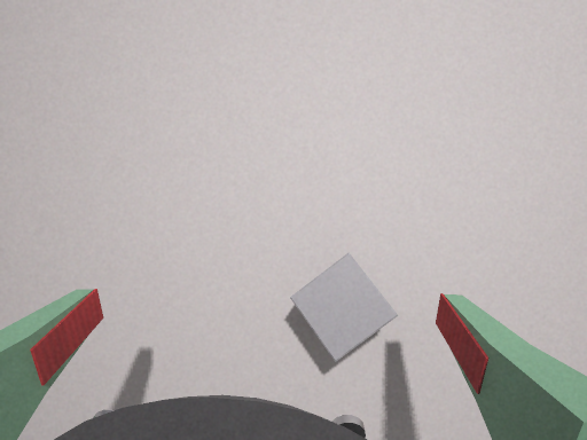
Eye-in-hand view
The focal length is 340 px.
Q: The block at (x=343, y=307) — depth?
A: 13.8 cm
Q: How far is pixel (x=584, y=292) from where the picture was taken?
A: 14.9 cm
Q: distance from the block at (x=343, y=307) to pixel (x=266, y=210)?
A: 7.0 cm
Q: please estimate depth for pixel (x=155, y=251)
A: 19.3 cm
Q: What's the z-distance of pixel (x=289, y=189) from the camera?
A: 18.3 cm
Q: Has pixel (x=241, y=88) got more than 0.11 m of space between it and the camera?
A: yes
